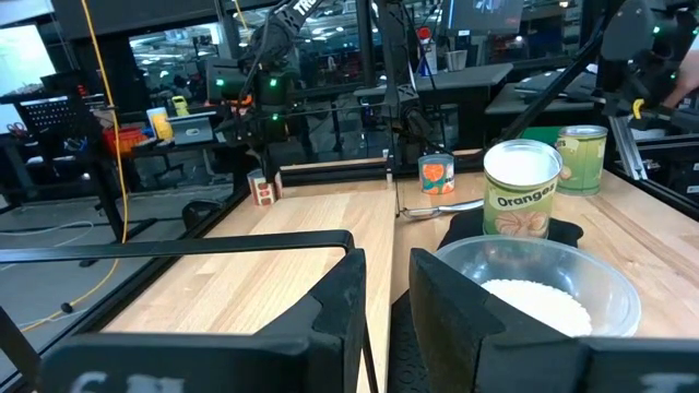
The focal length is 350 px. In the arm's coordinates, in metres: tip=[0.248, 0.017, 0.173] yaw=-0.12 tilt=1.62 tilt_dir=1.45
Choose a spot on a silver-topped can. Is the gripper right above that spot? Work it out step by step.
Silver-topped can: pixel (522, 163)
Spot straight below the gripper: below the picture
Error right in the picture: about 0.147 m
Error up in the picture: about 0.229 m
Picture right, in the arm's axes = (cos(yaw), sin(yaw)) = (cos(-0.12), sin(-0.12)) = (0.993, -0.120)
Picture up, in the arm's axes = (-sin(yaw), cos(yaw)) = (0.120, 0.993)
Move = error right * picture right + error up * picture up = 0.147 * (0.993, -0.120) + 0.229 * (0.120, 0.993) = (0.173, 0.210) m
Target = tip + move = (0.248, 0.017) + (0.173, 0.210) = (0.421, 0.227) m
Length of the move = sqrt(0.173^2 + 0.210^2) = 0.272 m
Lined up (within 0.02 m)? 0.272 >= 0.02, so no
